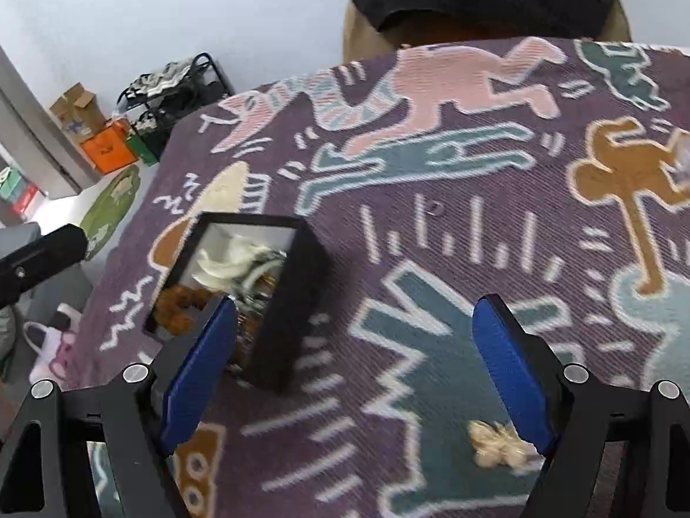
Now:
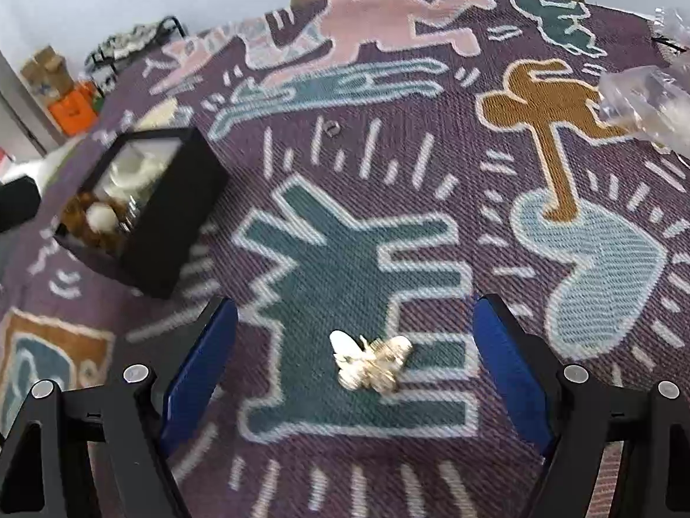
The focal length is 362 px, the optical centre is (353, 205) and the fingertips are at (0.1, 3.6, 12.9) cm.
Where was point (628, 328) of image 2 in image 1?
out of view
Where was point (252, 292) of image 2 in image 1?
[381, 385]
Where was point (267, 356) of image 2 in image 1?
[404, 446]
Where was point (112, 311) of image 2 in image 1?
[217, 402]
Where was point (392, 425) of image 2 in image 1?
[524, 492]
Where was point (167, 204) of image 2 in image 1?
[284, 303]
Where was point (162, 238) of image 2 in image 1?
[279, 337]
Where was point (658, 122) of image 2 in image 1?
out of view
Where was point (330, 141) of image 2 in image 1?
[434, 222]
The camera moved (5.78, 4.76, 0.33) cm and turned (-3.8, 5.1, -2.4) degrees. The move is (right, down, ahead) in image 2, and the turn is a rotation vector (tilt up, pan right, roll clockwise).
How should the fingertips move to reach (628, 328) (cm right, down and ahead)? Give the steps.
Same point in image 1: out of view, so can't triangulate
Estimated depth ≈ 15.1 cm
Right of the camera ≈ 15.5 cm
Down from the camera ≈ 6.9 cm
Offset = (right, down, depth) - fingertips = (15.5, 6.9, 15.1) - (0.1, 3.6, 12.9) = (15.4, 3.3, 2.2) cm
If I closed now, would that point be between the fingertips? no
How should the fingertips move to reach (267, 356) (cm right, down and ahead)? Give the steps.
Same point in image 1: (404, 446)
Lens distortion: too large to triangulate
Estimated depth ≈ 18.9 cm
Right of the camera ≈ -4.9 cm
Down from the camera ≈ 8.6 cm
Offset = (right, down, depth) - fingertips = (-4.9, 8.6, 18.9) - (0.1, 3.6, 12.9) = (-5.0, 5.0, 6.0) cm
If I closed now, would that point be between the fingertips? no
